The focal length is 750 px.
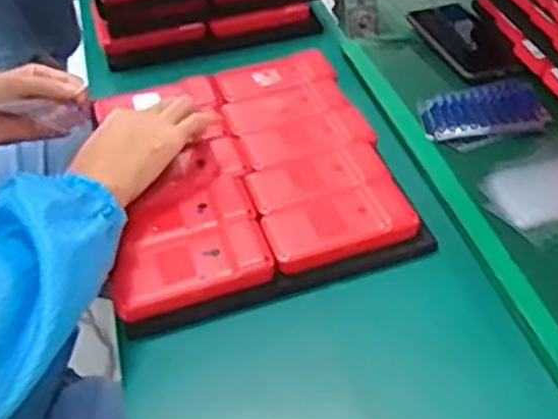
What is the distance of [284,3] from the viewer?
934 mm

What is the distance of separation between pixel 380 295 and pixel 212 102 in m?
0.31

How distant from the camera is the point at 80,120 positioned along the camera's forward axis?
76.4cm

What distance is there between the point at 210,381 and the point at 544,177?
1.095 feet

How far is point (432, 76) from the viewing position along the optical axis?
78.1 cm

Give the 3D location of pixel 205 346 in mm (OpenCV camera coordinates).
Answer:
(-53, 102, 565)

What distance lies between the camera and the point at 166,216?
2.125 ft

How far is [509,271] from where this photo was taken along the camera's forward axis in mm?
559

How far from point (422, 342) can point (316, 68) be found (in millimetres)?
372

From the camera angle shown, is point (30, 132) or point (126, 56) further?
point (126, 56)

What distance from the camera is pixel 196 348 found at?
22.22 inches

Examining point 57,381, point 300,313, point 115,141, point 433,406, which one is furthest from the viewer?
point 57,381

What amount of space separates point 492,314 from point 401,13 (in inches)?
19.12

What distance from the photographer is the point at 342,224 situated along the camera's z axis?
0.61 m

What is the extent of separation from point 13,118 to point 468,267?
17.68 inches

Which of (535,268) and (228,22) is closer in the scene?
(535,268)

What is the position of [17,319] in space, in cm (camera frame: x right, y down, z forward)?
(-15.6, 6.9, 48.7)

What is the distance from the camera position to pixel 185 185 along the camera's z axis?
2.210 ft

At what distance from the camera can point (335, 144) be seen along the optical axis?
703 millimetres

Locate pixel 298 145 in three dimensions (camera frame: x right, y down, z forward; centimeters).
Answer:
(2.1, -5.9, 71.2)

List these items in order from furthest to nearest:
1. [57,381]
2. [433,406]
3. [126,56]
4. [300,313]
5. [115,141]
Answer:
1. [126,56]
2. [57,381]
3. [115,141]
4. [300,313]
5. [433,406]

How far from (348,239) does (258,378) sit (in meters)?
0.14

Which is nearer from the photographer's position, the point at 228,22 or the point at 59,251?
the point at 59,251
